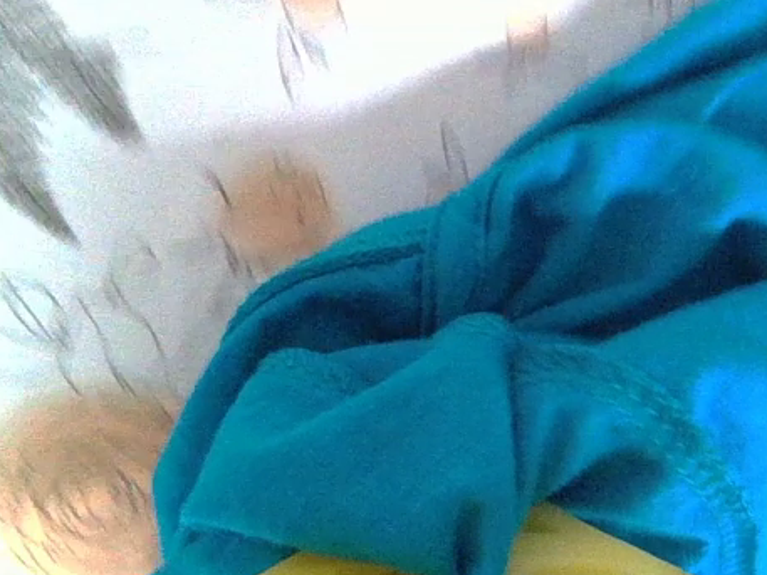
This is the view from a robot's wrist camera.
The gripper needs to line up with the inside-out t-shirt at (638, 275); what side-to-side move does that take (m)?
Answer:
right: 0.030
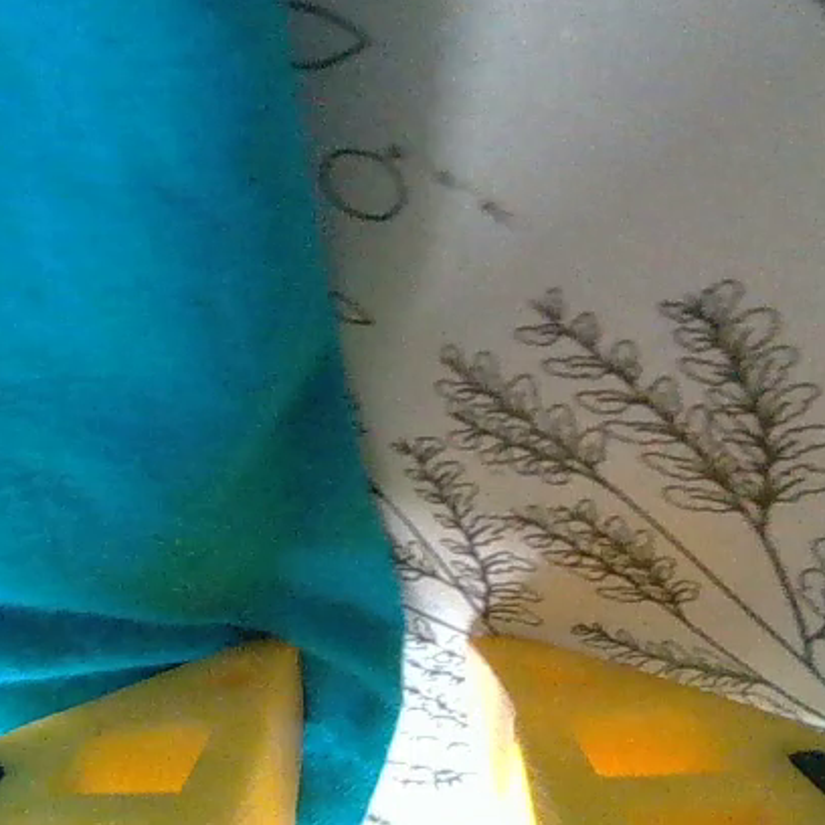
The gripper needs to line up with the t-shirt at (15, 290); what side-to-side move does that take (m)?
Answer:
left: 0.031
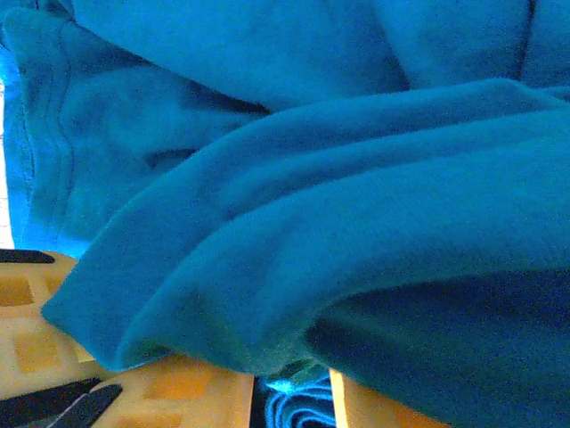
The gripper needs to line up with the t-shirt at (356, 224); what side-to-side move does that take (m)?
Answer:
right: 0.010
